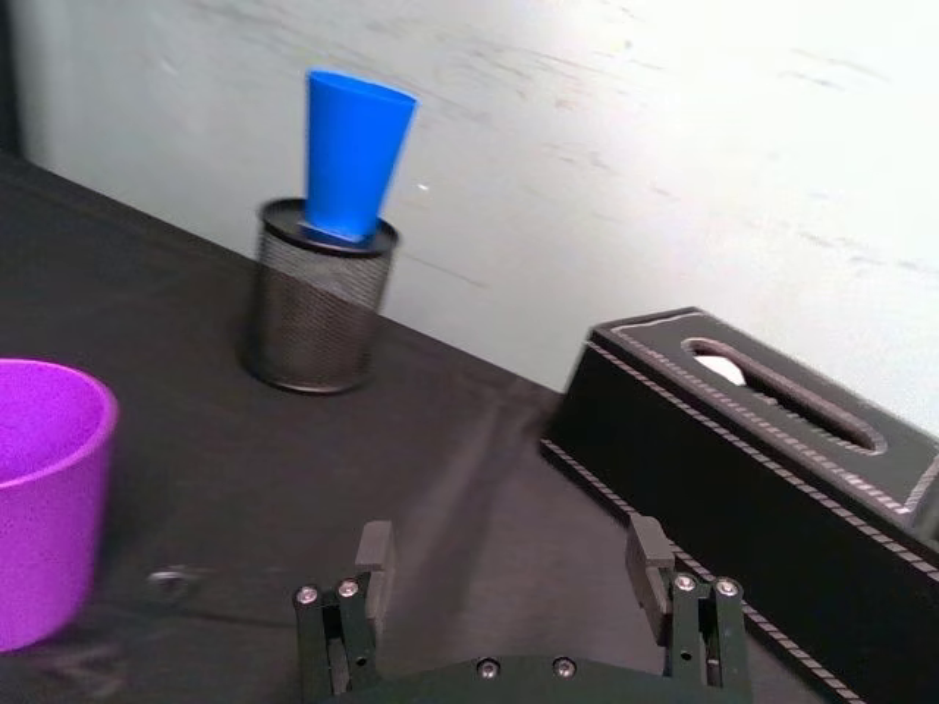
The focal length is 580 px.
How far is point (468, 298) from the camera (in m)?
0.738
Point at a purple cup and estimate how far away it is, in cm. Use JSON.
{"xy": [44, 492], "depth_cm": 15.3}
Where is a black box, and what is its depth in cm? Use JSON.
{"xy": [748, 440], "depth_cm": 27.0}
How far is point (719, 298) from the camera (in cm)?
62.3
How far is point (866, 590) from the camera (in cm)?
24.3
